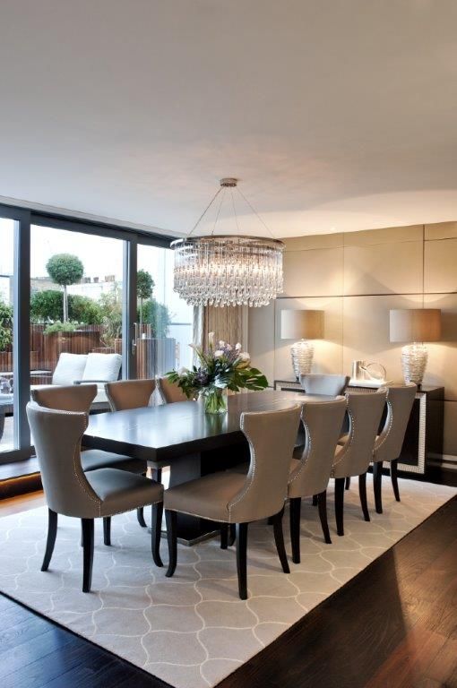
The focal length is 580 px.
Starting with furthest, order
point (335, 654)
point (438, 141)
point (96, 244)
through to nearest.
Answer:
point (96, 244) → point (438, 141) → point (335, 654)

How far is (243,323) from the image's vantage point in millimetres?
7672

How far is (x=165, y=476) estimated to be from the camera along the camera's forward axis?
5.61 m

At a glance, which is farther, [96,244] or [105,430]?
[96,244]

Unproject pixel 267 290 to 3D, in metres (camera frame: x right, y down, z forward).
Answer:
(0.32, -0.43, 4.73)

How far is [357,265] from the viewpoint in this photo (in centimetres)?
663

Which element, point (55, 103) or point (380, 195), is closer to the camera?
point (55, 103)

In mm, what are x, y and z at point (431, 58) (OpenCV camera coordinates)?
(849, -1194, 2432)

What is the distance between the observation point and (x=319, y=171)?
4.15 meters

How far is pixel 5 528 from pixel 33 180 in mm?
2590

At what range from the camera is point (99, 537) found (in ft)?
13.2

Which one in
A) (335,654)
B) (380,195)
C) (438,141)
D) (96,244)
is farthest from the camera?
(96,244)

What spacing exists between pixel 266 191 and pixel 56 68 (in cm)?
242

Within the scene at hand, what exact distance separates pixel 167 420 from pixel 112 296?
2705 millimetres

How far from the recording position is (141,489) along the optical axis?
11.1 ft

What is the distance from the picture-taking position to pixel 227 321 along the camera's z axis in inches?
295

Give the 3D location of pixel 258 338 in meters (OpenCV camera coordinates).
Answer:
(0.39, -0.08, 7.61)

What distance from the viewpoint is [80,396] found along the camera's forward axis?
174 inches

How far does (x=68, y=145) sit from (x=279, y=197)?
1.96 meters

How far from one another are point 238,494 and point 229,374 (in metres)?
1.16

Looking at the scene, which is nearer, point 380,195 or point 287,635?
point 287,635

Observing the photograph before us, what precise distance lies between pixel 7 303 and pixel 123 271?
1501 millimetres

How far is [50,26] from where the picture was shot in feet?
7.23
